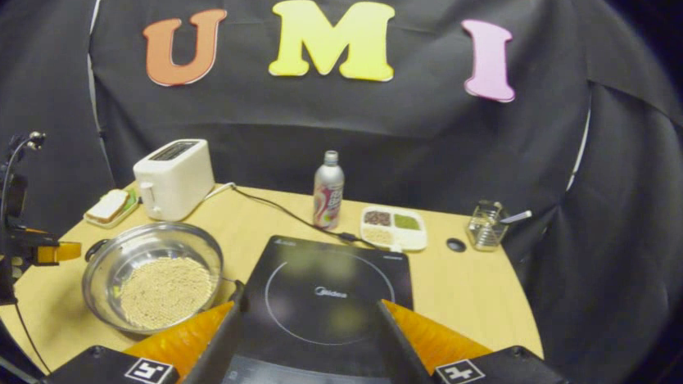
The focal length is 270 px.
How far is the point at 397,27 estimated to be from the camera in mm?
606

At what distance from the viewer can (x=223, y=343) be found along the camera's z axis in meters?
0.094

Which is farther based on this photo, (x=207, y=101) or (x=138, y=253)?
(x=207, y=101)

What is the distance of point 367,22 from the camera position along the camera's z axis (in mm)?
607

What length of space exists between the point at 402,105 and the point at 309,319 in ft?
2.120

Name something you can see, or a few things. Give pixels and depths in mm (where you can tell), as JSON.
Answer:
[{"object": "pot", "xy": [106, 271], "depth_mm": 309}, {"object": "small glass", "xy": [486, 223]}, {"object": "divided snack tray", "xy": [394, 227], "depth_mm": 623}, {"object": "cooktop", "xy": [328, 299], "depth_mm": 375}]

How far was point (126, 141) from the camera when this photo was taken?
76.9cm

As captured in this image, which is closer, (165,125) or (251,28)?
(251,28)

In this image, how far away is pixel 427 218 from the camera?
2.235 ft

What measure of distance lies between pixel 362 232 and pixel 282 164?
382 millimetres

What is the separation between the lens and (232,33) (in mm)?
624

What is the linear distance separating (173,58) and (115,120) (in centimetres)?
38.6

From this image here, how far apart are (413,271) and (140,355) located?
1.658 ft

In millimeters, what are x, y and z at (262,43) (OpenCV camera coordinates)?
(-212, -504, 645)

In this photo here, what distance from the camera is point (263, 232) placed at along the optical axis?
0.581 m

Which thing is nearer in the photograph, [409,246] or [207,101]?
[409,246]

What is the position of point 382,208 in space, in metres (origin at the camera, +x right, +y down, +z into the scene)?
(0.111, 0.048, 0.702)

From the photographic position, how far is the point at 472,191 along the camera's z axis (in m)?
0.790
